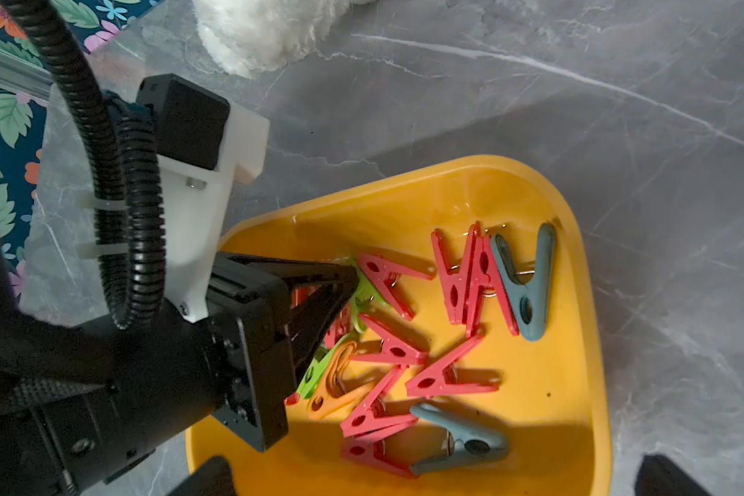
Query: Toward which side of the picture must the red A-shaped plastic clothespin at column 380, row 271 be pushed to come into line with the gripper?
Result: right
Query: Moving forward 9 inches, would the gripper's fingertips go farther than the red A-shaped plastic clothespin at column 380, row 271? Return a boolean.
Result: true
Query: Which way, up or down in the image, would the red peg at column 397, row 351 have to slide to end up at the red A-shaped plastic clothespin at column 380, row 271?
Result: up
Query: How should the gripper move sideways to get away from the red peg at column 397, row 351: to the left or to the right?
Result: right
